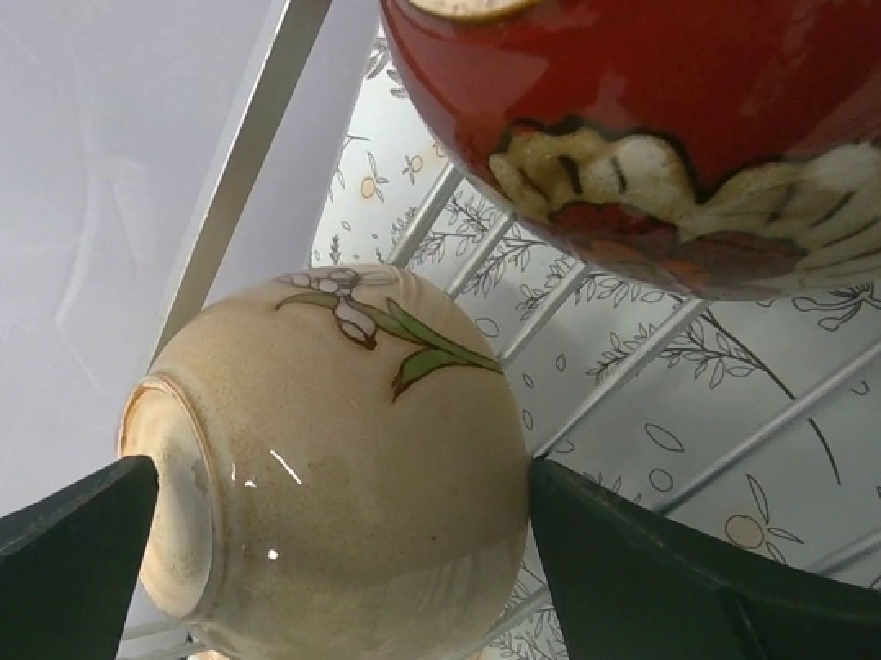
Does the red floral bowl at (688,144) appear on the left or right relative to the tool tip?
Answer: Right.
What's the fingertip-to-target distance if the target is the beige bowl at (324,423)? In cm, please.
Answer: 2.6 centimeters.
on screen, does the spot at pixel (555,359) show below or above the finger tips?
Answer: Above.
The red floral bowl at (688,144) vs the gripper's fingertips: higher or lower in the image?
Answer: Higher.
